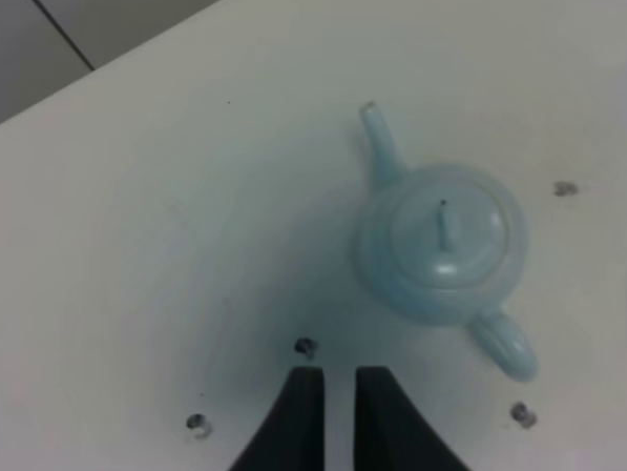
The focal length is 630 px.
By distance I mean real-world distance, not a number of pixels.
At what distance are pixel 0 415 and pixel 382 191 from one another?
8.86 inches

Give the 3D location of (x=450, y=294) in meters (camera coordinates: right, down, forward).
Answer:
(0.065, 0.028, 0.303)

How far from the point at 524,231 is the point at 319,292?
10.9cm

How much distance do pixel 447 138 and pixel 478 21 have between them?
0.229 feet

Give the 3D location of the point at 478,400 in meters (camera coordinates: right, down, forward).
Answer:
(0.080, 0.080, 0.309)

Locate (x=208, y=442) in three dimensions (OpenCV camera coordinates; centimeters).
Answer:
(-5.2, 10.1, 31.6)

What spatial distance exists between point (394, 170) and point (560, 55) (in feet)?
0.359

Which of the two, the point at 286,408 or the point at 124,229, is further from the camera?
the point at 124,229

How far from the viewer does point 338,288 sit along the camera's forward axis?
0.327 meters

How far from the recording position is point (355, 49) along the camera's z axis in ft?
1.160

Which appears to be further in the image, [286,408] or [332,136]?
[332,136]

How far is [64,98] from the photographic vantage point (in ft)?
1.177

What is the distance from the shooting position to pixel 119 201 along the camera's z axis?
0.347 m

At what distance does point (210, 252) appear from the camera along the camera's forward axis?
33.7 centimetres

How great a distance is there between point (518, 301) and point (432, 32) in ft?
0.504

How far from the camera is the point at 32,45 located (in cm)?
47.0

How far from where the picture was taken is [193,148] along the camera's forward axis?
349 millimetres

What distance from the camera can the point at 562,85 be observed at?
339 millimetres

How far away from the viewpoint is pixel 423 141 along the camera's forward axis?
0.340 metres

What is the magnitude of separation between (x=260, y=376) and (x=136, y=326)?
0.070m

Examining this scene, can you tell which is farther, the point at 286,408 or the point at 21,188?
the point at 21,188
